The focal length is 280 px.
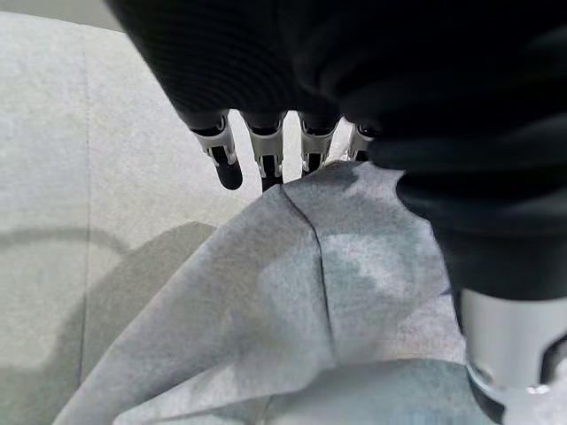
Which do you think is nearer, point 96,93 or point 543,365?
point 543,365

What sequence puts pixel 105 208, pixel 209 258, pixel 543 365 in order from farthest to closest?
pixel 105 208
pixel 209 258
pixel 543 365

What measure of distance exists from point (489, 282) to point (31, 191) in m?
0.36

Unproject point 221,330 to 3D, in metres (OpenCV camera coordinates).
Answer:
(-0.032, 0.048, 0.130)

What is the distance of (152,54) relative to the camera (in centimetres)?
6.5

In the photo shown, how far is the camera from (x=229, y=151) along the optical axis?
0.469ft

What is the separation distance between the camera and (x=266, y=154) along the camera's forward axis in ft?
0.50

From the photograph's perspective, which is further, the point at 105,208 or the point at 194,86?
the point at 105,208

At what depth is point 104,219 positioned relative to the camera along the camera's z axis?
28.6 centimetres

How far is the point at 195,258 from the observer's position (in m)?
0.13

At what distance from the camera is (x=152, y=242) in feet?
0.98

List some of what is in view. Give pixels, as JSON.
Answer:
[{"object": "cloth", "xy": [292, 301]}]

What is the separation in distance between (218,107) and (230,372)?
11.7 cm

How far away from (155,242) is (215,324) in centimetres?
20.7

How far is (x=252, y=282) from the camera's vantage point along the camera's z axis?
0.431ft

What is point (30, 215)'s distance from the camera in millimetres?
258

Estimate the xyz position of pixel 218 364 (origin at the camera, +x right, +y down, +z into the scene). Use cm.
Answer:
(-3.4, 6.6, 13.4)

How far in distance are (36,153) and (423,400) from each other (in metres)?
0.38
